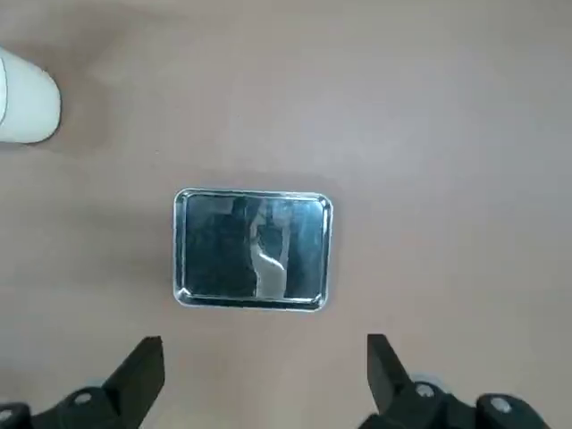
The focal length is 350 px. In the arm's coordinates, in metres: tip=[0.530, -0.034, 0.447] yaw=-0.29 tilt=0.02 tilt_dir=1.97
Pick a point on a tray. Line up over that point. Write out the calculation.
Tray: pixel (253, 249)
Going straight down, the gripper lands at: (286, 222)
Offset right in the picture ≈ -0.057 m
Offset up in the picture ≈ -0.046 m
Picture right, in the arm's axes = (cos(yaw), sin(yaw)) = (cos(-0.29), sin(-0.29)) = (0.958, -0.286)
Picture up, in the arm's axes = (-sin(yaw), cos(yaw)) = (0.286, 0.958)
Move = offset right × picture right + offset up × picture up = -0.057 × (0.958, -0.286) + (-0.046) × (0.286, 0.958) = (-0.068, -0.028) m
New position = tip + move = (0.530, -0.034) + (-0.068, -0.028) = (0.462, -0.062) m
Length of the move = √((-0.068)² + (-0.028)²) = 0.074 m
Lined up already (within 0.02 m)? 0.074 ≥ 0.02, so no
